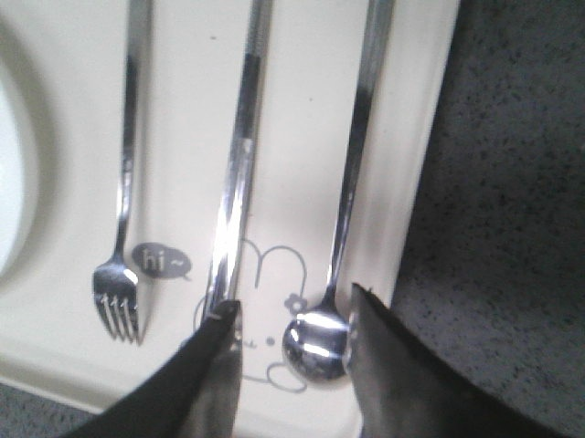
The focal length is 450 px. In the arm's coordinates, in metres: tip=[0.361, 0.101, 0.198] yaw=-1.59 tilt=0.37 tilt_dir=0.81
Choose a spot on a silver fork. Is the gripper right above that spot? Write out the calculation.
Silver fork: pixel (114, 278)
Where the gripper would land: (353, 256)
Offset right in the picture ≈ -0.116 m
Offset up in the picture ≈ -0.012 m
Picture right, in the arm's axes = (cos(yaw), sin(yaw)) = (cos(-1.59), sin(-1.59)) = (-0.019, -1.000)
Picture up, in the arm's axes = (-sin(yaw), cos(yaw)) = (1.000, -0.019)
Move = offset right · picture right + offset up · picture up = -0.116 · (-0.019, -1.000) + (-0.012) · (1.000, -0.019) = (-0.010, 0.116) m
New position = tip + move = (0.361, 0.101) + (-0.010, 0.116) = (0.351, 0.217) m
Length of the move = √((-0.010)² + 0.116²) = 0.116 m
Lined up (within 0.02 m)? 0.116 ≥ 0.02, so no
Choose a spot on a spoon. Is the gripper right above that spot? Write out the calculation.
Spoon: pixel (315, 337)
Where the gripper would land: (353, 256)
Offset right in the picture ≈ -0.018 m
Offset up in the picture ≈ -0.038 m
Picture right, in the arm's axes = (cos(yaw), sin(yaw)) = (cos(-1.59), sin(-1.59)) = (-0.019, -1.000)
Picture up, in the arm's axes = (-sin(yaw), cos(yaw)) = (1.000, -0.019)
Move = offset right · picture right + offset up · picture up = -0.018 · (-0.019, -1.000) + (-0.038) · (1.000, -0.019) = (-0.038, 0.019) m
New position = tip + move = (0.361, 0.101) + (-0.038, 0.019) = (0.323, 0.120) m
Length of the move = √((-0.038)² + 0.019²) = 0.042 m
Lined up (within 0.02 m)? 0.042 ≥ 0.02, so no
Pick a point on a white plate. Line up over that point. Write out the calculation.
White plate: pixel (59, 355)
Where the gripper would land: (353, 256)
Offset right in the picture ≈ -0.159 m
Offset up in the picture ≈ -0.058 m
Picture right, in the arm's axes = (cos(yaw), sin(yaw)) = (cos(-1.59), sin(-1.59)) = (-0.019, -1.000)
Picture up, in the arm's axes = (-sin(yaw), cos(yaw)) = (1.000, -0.019)
Move = offset right · picture right + offset up · picture up = -0.159 · (-0.019, -1.000) + (-0.058) · (1.000, -0.019) = (-0.055, 0.160) m
New position = tip + move = (0.361, 0.101) + (-0.055, 0.160) = (0.306, 0.261) m
Length of the move = √((-0.055)² + 0.160²) = 0.169 m
Already lined up (within 0.02 m)? 0.169 ≥ 0.02, so no
